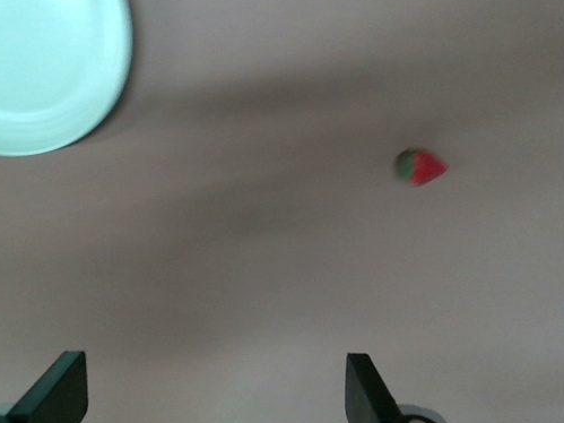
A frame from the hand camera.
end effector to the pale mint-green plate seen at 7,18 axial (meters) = 0.184
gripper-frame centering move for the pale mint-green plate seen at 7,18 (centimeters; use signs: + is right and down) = [-17.2, -18.2]
